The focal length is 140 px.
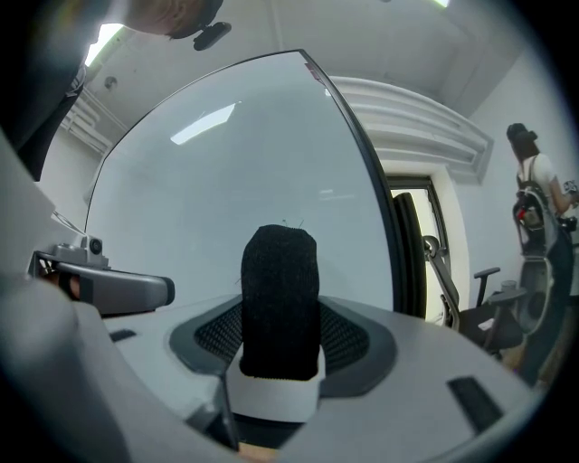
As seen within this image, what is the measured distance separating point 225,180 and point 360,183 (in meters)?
0.177

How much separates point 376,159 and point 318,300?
0.589 ft

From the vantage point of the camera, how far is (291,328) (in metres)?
0.075

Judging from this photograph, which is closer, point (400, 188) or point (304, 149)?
point (304, 149)

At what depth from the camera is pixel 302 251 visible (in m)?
0.094

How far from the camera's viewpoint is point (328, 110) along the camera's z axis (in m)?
0.176

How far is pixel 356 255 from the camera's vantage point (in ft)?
0.451

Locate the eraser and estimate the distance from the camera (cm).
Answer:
(280, 312), 7.6 cm

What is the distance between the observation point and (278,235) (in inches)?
3.79

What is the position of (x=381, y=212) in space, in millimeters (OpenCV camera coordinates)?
(111, -20, 137)

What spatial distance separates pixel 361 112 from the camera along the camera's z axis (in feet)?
2.445

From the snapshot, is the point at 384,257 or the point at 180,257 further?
the point at 180,257

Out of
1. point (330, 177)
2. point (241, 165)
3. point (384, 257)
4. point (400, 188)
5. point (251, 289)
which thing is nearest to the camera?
point (251, 289)

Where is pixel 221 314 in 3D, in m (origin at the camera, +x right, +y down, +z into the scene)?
(-0.034, 0.046, 0.063)

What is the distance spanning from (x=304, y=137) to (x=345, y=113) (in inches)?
3.46

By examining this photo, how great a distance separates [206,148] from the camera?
0.196 metres

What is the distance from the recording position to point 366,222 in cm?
14.1

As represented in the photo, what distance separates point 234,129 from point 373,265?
286mm

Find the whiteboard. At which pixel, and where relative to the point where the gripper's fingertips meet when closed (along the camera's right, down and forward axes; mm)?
(227,181), offset (-72, -121, 68)
